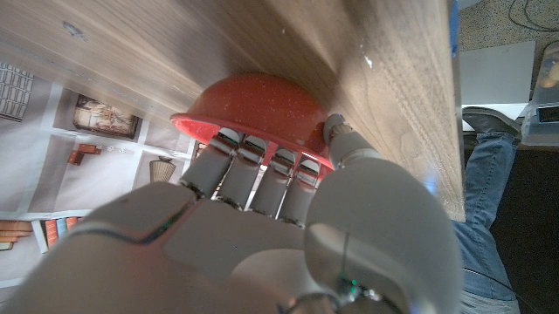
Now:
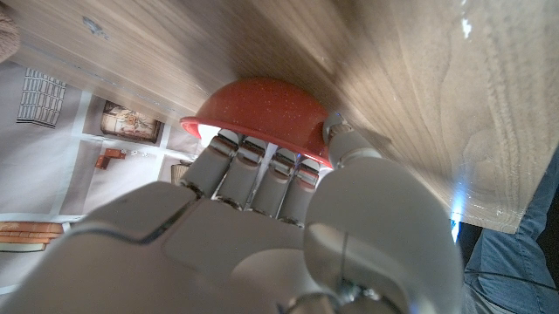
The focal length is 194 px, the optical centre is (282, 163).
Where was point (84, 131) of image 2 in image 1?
[55, 125]
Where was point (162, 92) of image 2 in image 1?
[140, 89]
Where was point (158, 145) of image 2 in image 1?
[136, 140]
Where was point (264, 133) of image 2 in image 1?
moved
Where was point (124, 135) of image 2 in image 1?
[99, 130]
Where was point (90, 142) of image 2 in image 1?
[62, 137]
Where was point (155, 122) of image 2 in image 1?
[133, 117]
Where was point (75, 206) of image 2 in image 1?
[45, 203]
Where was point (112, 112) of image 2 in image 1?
[86, 106]
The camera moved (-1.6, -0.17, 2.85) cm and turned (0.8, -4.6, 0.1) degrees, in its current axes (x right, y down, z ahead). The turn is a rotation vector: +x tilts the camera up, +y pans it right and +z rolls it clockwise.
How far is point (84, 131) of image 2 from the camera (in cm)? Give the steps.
Same point in image 1: (55, 125)
Lens distortion: small
Without the rotation = (55, 125) rotated by (-0.8, 4.6, -0.1) degrees = (89, 131)
Shift in x = 89 − 84 = 5 px, too small to triangulate
Depth ≈ 50.5 cm
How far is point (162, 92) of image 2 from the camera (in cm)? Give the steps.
Same point in image 1: (140, 89)
Lens distortion: small
Without the rotation = (140, 89) rotated by (-0.8, 4.6, -0.1) degrees = (163, 96)
Shift in y = 96 − 92 = 4 px, too small to triangulate
Depth ≈ 28.9 cm
